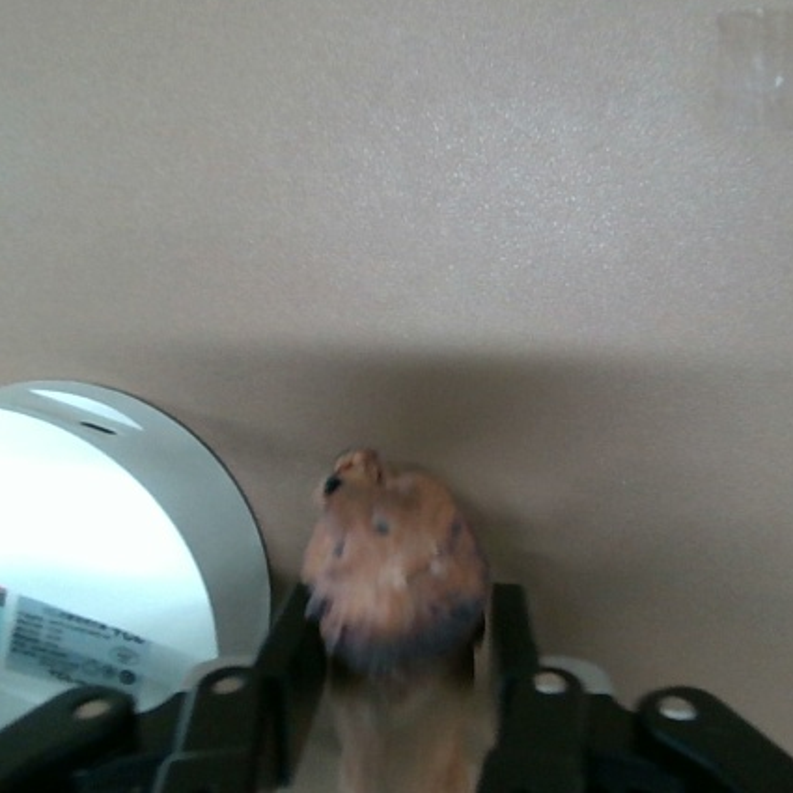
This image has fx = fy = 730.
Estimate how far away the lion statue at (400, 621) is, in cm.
14.3
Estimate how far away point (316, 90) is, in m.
0.184
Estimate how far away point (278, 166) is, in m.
0.186
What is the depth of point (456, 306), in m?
0.188
